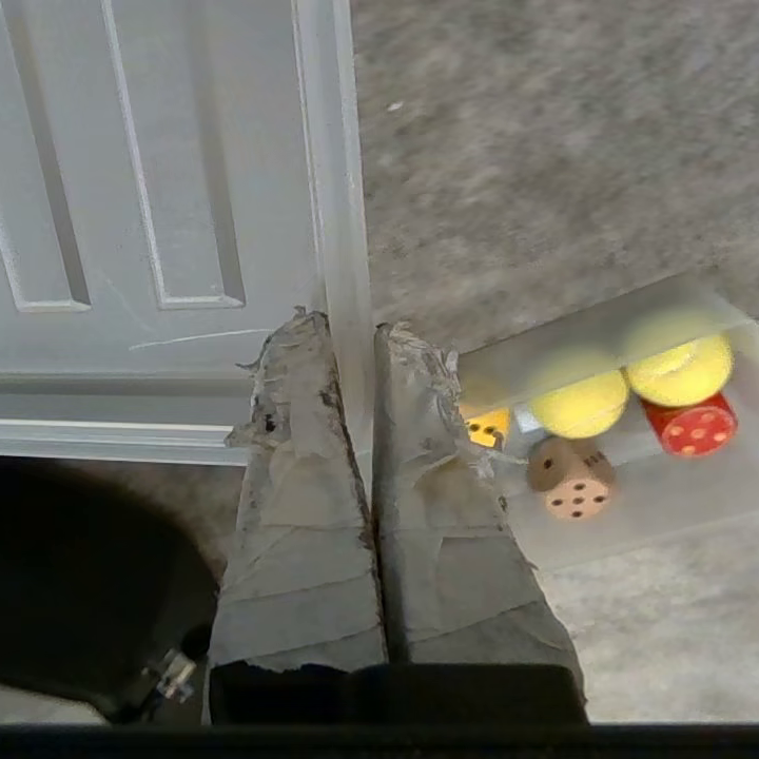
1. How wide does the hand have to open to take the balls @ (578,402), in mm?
62 millimetres
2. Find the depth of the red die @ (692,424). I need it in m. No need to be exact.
0.47 metres
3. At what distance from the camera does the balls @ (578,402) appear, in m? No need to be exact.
0.46 metres
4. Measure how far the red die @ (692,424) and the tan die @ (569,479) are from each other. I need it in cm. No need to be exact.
9 centimetres
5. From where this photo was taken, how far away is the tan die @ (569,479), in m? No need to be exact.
0.52 metres
